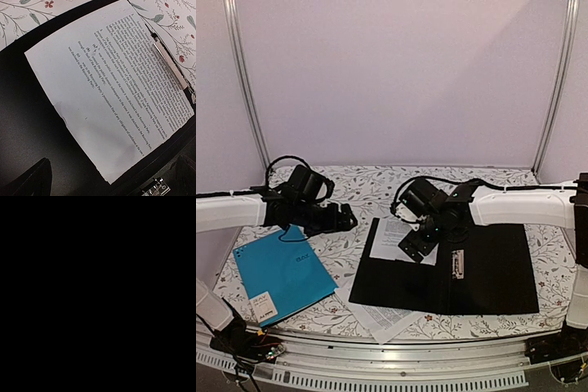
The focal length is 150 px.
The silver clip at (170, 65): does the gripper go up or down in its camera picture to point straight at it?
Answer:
up
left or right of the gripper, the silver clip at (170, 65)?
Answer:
right
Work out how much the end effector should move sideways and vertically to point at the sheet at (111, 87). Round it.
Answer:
left 0 cm / up 2 cm
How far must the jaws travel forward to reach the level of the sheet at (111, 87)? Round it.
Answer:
9 cm
